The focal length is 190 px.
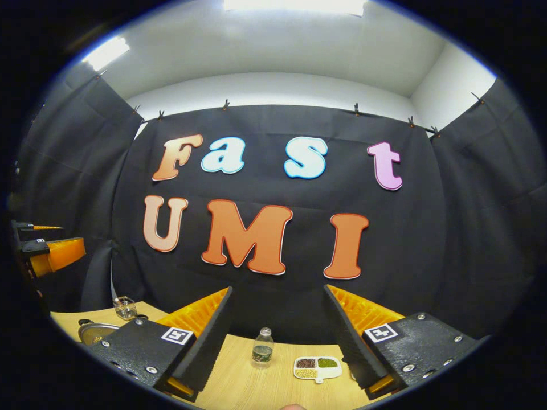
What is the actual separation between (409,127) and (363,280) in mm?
932

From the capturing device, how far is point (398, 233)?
0.617 meters

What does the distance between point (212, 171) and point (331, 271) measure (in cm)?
66.7

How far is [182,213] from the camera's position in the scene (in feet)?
2.431

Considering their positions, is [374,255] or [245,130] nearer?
[374,255]

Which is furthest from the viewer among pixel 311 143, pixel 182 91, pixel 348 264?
pixel 182 91

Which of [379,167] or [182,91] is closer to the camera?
[379,167]

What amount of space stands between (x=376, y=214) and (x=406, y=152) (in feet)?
1.391

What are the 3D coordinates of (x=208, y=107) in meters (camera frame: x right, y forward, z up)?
(-0.404, 0.992, 0.708)

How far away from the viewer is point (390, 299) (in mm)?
548

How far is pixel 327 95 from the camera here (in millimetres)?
945

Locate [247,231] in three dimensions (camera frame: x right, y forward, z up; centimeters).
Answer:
(-9.7, 68.1, -10.9)

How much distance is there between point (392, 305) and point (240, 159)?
3.104 ft

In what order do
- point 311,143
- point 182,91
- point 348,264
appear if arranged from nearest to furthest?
point 348,264, point 311,143, point 182,91

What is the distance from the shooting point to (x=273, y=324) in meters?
0.585

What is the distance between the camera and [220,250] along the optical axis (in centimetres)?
67.7

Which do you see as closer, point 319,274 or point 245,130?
point 319,274

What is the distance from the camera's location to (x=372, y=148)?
0.722 metres

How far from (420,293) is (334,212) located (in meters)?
0.579

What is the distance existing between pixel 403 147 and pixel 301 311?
95.6cm

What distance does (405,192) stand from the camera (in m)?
0.659

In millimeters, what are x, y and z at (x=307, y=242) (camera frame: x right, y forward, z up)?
(122, 648, -150)

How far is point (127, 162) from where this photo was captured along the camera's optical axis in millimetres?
884
